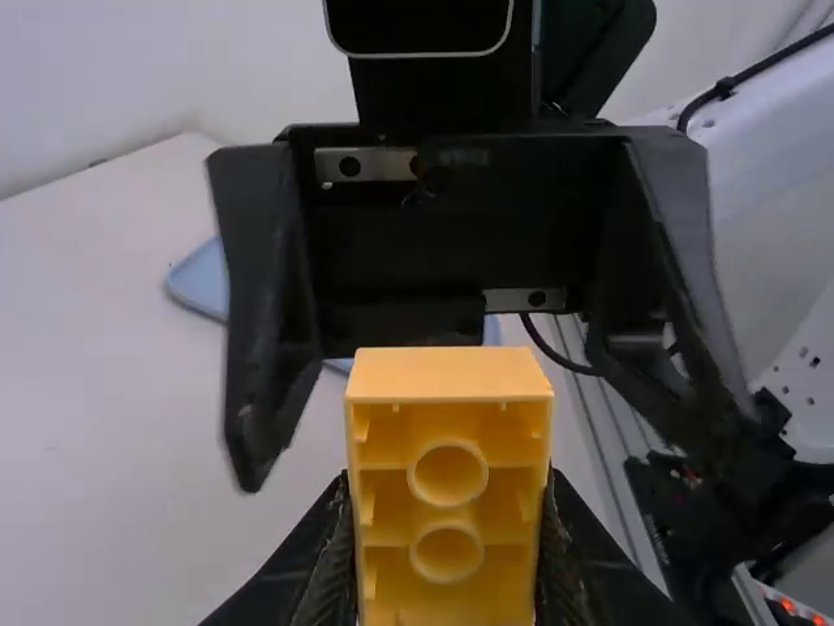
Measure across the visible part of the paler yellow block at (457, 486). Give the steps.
True size ~ 3.2 cm
Endpoints: (351, 486), (544, 486)
Size in the image = 544 - 351 = 193 px
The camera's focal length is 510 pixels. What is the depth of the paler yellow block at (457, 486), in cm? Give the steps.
Depth = focal length * true size / size in the image = 510 * 3.2 / 193 = 8.5 cm
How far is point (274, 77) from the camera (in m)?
0.794
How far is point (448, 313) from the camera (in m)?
0.155
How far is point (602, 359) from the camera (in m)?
0.141
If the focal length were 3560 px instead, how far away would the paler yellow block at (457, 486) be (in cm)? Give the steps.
Depth = focal length * true size / size in the image = 3560 * 3.2 / 193 = 59.0 cm
